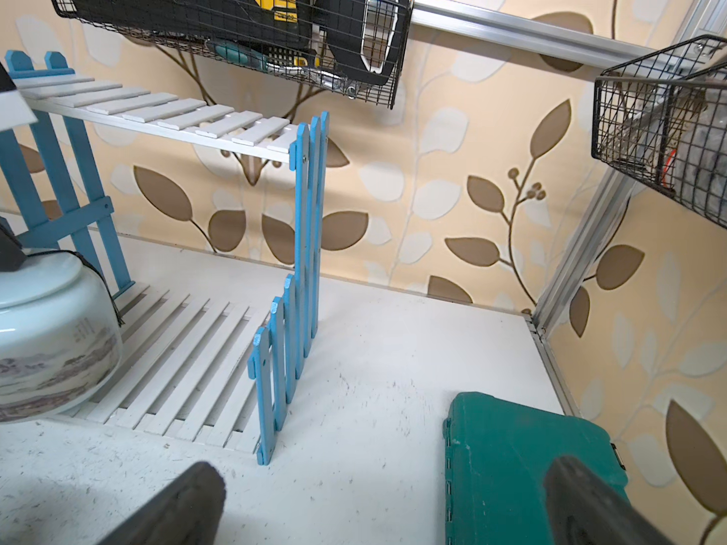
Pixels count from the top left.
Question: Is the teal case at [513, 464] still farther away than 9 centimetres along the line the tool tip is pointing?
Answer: Yes

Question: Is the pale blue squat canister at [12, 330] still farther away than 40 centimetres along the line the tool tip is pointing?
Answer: No

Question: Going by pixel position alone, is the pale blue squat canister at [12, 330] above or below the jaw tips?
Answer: In the image, the pale blue squat canister at [12, 330] is above the jaw tips.

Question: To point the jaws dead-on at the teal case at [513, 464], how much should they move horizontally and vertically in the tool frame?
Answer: The sideways and vertical offset from the gripper's axis to the teal case at [513, 464] is 13.7 centimetres to the right and 21.7 centimetres down.

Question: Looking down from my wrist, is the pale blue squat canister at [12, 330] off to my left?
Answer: Yes

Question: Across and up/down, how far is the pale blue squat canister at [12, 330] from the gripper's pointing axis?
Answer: The in-plane displacement from the gripper axis to the pale blue squat canister at [12, 330] amounts to 28.1 centimetres to the left and 5.1 centimetres down.

